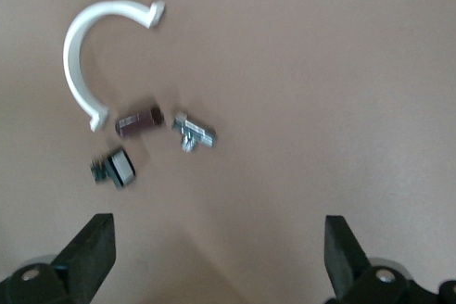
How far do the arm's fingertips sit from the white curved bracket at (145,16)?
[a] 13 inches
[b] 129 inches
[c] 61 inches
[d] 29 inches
a
